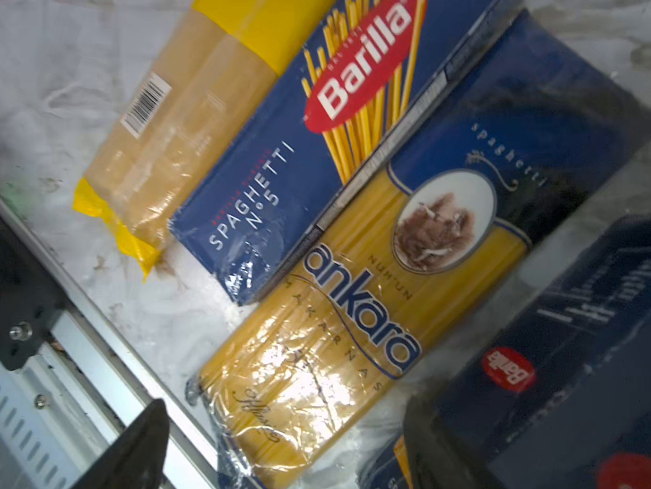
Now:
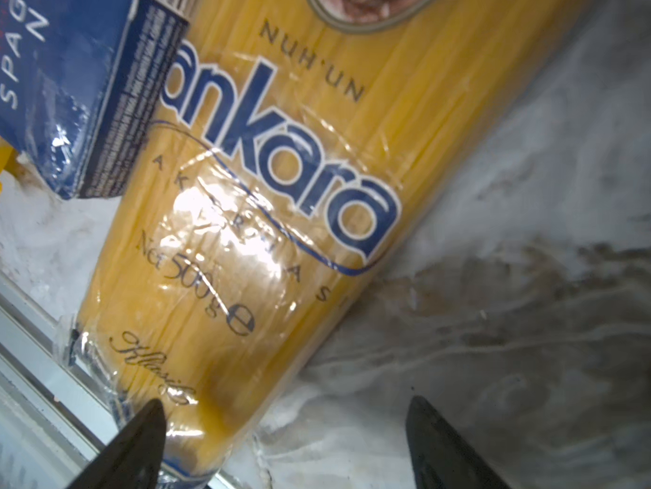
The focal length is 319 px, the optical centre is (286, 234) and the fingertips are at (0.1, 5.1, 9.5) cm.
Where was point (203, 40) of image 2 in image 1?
[336, 249]
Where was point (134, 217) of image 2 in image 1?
[271, 321]
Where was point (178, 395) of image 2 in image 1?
[272, 435]
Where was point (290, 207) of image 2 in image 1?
[367, 338]
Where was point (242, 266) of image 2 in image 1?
[334, 364]
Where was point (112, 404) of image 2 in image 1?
[219, 437]
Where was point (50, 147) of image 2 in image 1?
[238, 277]
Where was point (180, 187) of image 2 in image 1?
[309, 315]
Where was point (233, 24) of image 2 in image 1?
[352, 247]
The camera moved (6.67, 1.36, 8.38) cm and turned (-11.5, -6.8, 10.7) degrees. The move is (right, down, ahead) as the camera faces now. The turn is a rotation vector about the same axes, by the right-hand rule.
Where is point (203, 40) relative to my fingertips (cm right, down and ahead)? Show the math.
Same point in image 1: (336, 249)
Lens distortion: small
Without the rotation = (336, 249) rotated by (11.5, 6.8, -10.7) degrees = (372, 171)
Parallax in x = 372 - 203 = 169 px
Pixels from centre = 372 - 286 = 86 px
Depth = (focal length * move right - pixels from centre * move ahead) / parallax = (319 * 6.67 - 86 * 8.38) / 169 = (2127.73 - 720.68) / 169 = 1407.05 / 169 = 8.3 cm
Right of the camera: about -2.2 cm
Down from the camera: about -4.7 cm
From the fingertips = (right, down, depth) - fingertips = (-2.2, -4.7, 8.3) - (0.1, 5.1, 9.5) = (-2.3, -9.8, -1.2) cm
Between the fingers? no
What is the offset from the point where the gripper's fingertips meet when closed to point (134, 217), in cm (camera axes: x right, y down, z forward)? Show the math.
Same point in image 1: (271, 321)
Lens distortion: small
Without the rotation = (271, 321) rotated by (11.5, 6.8, -10.7) degrees = (319, 253)
Parallax in x = 319 - 134 = 185 px
Pixels from centre = 319 - 286 = 33 px
Depth = (focal length * move right - pixels from centre * move ahead) / parallax = (319 * 6.67 - 33 * 8.38) / 185 = (2127.73 - 276.54) / 185 = 1851.19 / 185 = 10.0 cm
Right of the camera = (x - centre x) * depth / focal length = (134 - 286) * 10.0 / 319 = -4.8 cm
Down from the camera = (y - centre y) * depth / focal length = (217 - 234) * 10.0 / 319 = -0.5 cm
From the fingertips = (right, down, depth) - fingertips = (-4.8, -0.5, 10.0) - (0.1, 5.1, 9.5) = (-4.9, -5.6, 0.5) cm
Between the fingers? no
